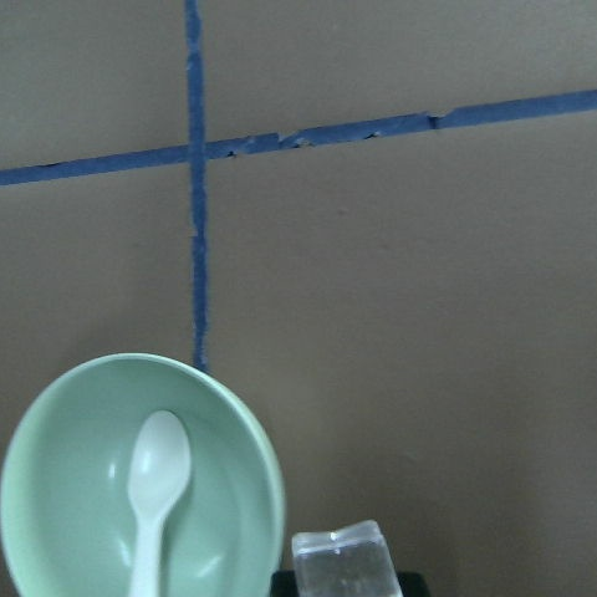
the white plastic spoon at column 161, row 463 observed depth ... 289 mm.
